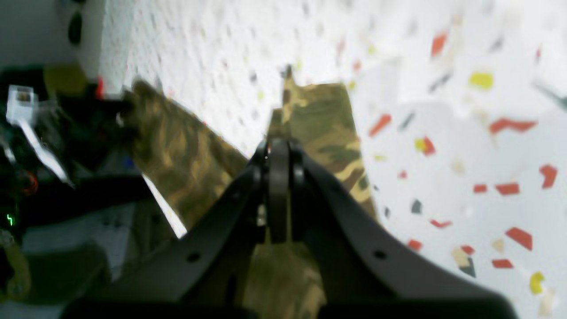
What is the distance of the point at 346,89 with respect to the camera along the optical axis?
19.5cm

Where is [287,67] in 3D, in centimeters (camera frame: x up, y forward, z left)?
(9.0, 23.7, -0.3)

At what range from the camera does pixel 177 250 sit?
60 mm

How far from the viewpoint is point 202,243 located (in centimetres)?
6.2

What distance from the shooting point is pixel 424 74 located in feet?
0.52

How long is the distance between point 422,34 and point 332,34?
0.234ft

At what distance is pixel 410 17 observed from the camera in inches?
6.42

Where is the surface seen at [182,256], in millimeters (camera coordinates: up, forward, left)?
(-23, 58, 24)

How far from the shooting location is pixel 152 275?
0.172ft

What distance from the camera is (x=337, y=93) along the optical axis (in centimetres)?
19.7

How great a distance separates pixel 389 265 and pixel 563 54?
0.493 feet

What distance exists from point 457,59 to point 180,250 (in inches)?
6.96

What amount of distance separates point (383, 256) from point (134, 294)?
0.176 ft

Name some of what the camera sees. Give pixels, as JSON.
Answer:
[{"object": "shirt", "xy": [319, 115]}, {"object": "clutter", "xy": [39, 146]}]

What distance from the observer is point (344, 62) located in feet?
0.65
